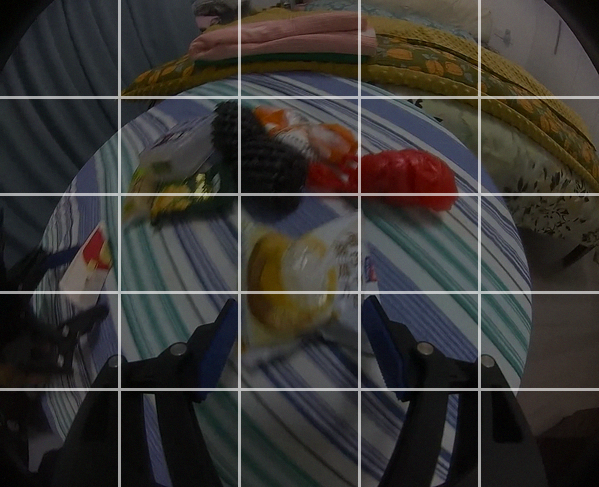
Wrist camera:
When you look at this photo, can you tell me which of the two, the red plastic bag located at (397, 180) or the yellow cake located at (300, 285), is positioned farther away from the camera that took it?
The red plastic bag
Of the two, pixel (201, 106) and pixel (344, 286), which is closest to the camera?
Pixel (344, 286)
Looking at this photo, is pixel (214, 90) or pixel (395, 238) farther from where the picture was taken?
Pixel (214, 90)
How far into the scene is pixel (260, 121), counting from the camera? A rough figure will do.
18 cm
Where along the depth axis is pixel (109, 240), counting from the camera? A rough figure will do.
18 cm
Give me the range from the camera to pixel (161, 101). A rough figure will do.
38 cm
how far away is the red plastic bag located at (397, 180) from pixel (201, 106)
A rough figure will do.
32 cm
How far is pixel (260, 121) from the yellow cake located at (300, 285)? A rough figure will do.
15 cm
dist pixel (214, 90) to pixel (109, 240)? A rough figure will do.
30 cm
